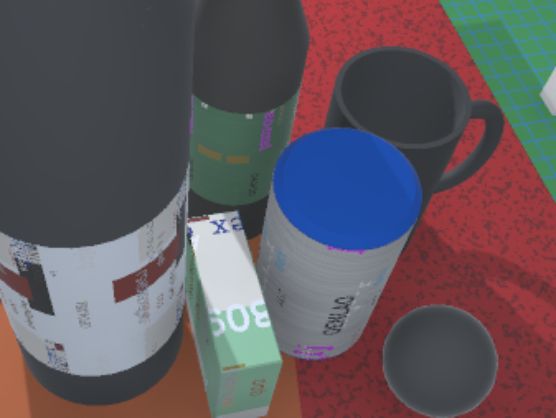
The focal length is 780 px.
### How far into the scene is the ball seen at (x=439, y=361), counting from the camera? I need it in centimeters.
In this image, the depth of the ball seen at (x=439, y=361) is roughly 37.5 centimetres.

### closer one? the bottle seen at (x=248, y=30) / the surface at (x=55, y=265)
Comparing the bottle seen at (x=248, y=30) and the surface at (x=55, y=265), the smaller distance from the camera belongs to the surface at (x=55, y=265).

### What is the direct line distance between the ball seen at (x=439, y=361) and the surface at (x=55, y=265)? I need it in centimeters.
Measured in 3D, the distance from the ball seen at (x=439, y=361) to the surface at (x=55, y=265) is 19.2 centimetres.

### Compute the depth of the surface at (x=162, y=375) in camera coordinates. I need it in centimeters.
The surface at (x=162, y=375) lies at roughly 40.6 centimetres from the camera.

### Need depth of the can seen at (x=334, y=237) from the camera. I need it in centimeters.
The distance between the lens and the can seen at (x=334, y=237) is 32.6 centimetres.

